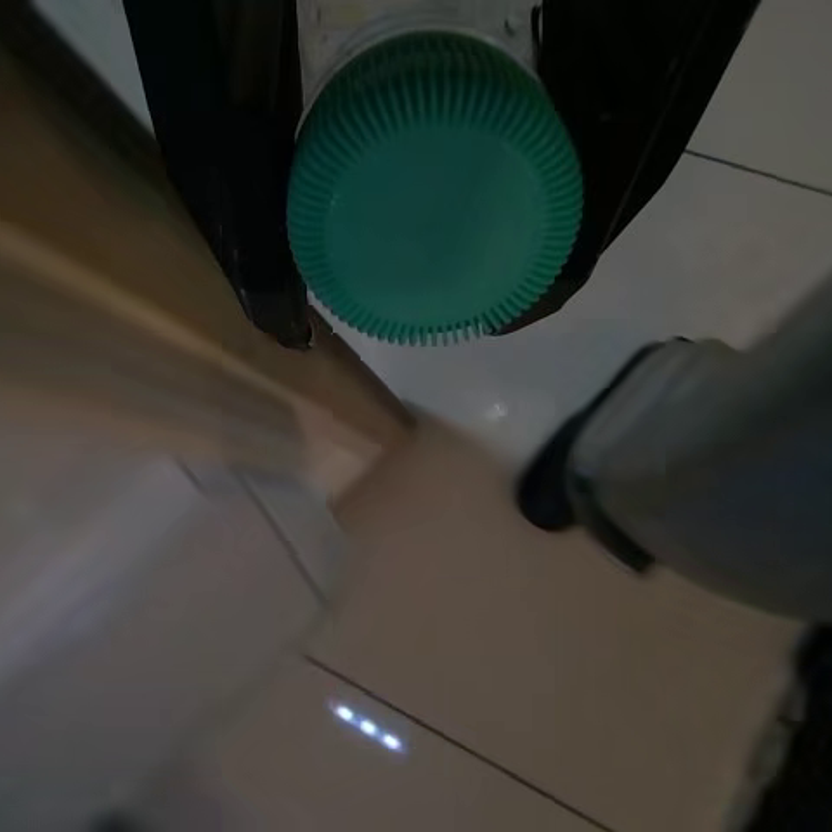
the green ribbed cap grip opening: 3.1 cm
